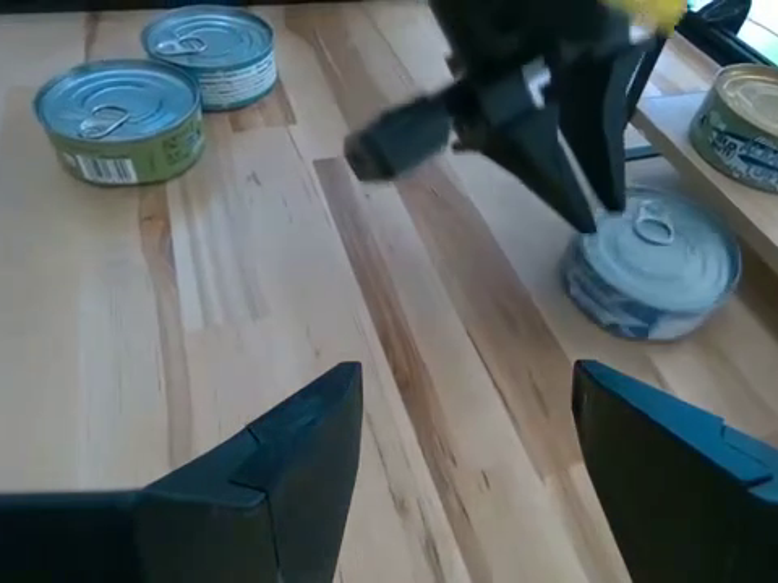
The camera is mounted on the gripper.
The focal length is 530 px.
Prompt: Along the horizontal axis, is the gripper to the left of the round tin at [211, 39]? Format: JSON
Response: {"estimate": false}

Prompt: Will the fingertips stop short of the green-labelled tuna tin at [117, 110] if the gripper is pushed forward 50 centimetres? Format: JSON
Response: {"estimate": false}

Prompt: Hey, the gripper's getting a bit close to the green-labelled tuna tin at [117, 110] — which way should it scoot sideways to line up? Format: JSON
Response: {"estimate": "left"}

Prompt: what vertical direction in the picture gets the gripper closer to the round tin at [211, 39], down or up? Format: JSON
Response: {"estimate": "up"}

